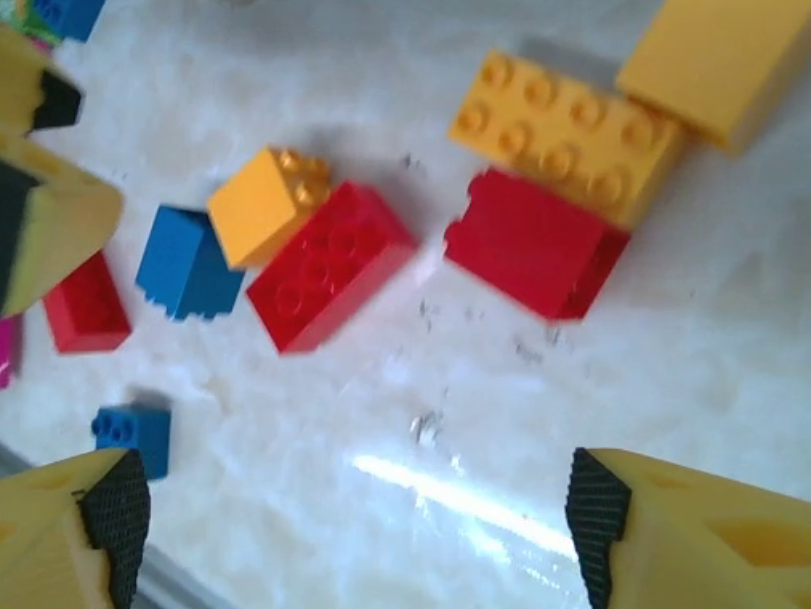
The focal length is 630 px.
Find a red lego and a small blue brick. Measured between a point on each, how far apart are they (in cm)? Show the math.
Red lego: at (353, 244), depth ≈ 22.4 cm
Small blue brick: at (186, 276), depth ≈ 25.7 cm
Offset in the image plane ≈ 6.9 cm
Depth offset = 25.7 − 22.4 = 3.3 cm
Total distance = √(offset in the image plane² + depth offset²) = √(6.9² + 3.3²) = 7.6 cm
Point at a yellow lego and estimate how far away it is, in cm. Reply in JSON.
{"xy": [738, 26], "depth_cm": 15.0}
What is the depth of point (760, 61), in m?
0.147
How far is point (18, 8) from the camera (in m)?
0.385
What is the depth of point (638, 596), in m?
0.073
